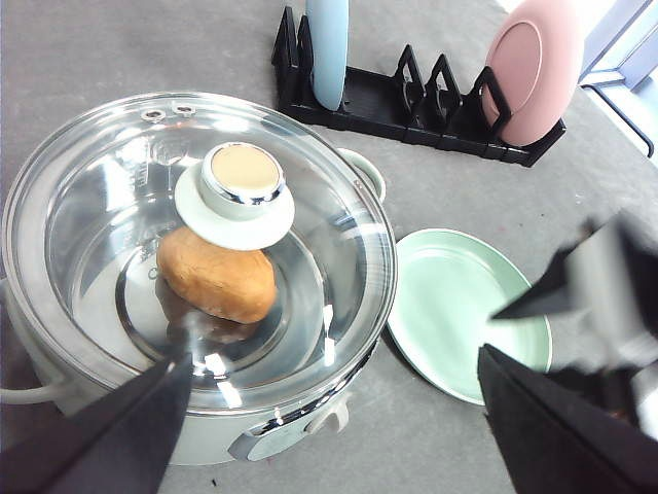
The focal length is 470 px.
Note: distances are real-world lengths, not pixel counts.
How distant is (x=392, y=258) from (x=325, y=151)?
0.359ft

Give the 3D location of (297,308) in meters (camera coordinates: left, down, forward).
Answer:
(0.039, 0.054, 0.409)

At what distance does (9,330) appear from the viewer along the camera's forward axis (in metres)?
0.357

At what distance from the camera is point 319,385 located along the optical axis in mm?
274

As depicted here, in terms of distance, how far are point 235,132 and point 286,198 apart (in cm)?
11.4

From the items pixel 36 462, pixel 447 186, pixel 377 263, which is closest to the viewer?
pixel 36 462

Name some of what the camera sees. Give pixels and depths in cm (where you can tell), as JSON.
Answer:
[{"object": "potato", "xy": [217, 276], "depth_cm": 33.3}, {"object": "lid", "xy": [196, 237]}]

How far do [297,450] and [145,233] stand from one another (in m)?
0.217

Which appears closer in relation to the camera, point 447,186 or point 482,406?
point 482,406

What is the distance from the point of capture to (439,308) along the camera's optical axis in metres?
0.518

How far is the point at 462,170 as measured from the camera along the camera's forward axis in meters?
0.672

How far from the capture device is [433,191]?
0.624 m

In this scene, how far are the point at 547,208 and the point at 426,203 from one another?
0.210 m

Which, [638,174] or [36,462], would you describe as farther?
[638,174]

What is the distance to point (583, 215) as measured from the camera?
0.714 m

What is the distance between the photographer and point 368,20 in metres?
0.811

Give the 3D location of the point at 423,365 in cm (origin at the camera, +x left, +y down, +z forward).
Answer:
(-8.1, 12.0, 46.8)

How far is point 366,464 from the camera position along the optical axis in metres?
0.397
